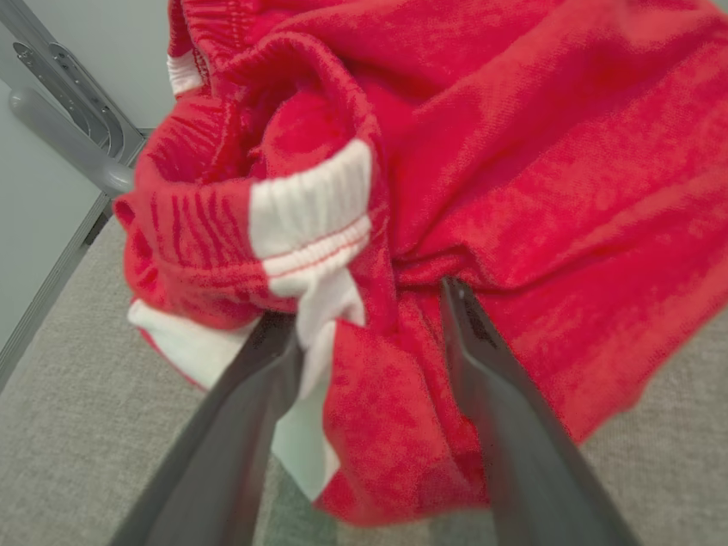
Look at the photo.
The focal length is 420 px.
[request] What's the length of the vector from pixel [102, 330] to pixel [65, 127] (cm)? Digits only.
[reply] 56.6
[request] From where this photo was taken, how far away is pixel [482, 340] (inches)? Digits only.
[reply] 3.4
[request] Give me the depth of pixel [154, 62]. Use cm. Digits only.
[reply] 57.5
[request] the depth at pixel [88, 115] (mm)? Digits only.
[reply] 629
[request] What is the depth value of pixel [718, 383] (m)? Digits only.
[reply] 0.088
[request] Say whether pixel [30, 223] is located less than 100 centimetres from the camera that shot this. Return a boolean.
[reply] true
